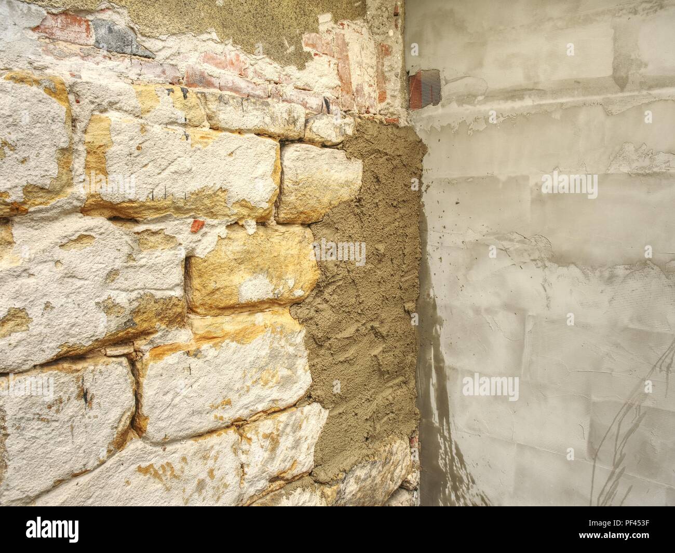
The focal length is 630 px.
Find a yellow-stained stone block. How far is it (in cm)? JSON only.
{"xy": [220, 375], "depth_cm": 134.5}
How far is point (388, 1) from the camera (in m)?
1.690
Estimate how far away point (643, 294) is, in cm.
143.4
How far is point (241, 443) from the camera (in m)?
1.396
